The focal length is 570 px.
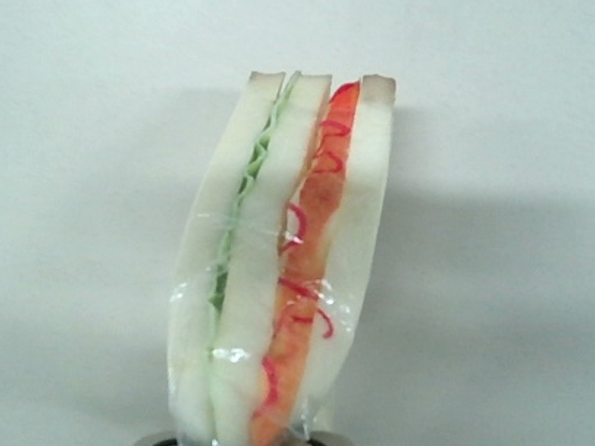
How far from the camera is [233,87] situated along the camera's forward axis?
224mm

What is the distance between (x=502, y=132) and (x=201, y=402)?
0.17 meters

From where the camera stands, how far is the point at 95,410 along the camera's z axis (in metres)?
0.26

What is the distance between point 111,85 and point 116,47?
0.01 meters

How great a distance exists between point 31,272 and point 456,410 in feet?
0.65

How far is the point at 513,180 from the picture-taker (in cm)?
23.2

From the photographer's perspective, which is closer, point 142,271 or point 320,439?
point 320,439

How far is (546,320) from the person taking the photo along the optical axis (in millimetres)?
246

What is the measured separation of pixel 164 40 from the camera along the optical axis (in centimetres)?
22.0

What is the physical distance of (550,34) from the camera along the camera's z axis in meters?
0.22

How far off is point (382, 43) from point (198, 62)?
72 millimetres

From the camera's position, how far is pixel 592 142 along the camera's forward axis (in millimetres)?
229

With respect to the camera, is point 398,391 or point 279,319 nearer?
point 279,319

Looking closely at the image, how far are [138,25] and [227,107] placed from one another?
46mm

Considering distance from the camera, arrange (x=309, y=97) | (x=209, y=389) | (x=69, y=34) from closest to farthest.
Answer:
(x=209, y=389)
(x=309, y=97)
(x=69, y=34)

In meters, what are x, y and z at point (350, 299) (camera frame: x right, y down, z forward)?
(0.012, 0.017, 0.126)

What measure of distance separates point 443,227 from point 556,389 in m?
0.09

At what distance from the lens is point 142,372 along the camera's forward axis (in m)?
0.25

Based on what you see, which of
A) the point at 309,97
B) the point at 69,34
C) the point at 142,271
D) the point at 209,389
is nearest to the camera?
the point at 209,389

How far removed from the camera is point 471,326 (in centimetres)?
24.7

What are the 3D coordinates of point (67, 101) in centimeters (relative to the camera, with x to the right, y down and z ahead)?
(-9.1, -4.8, 22.5)

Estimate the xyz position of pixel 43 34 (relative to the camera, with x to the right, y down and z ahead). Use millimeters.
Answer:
(-99, -73, 219)
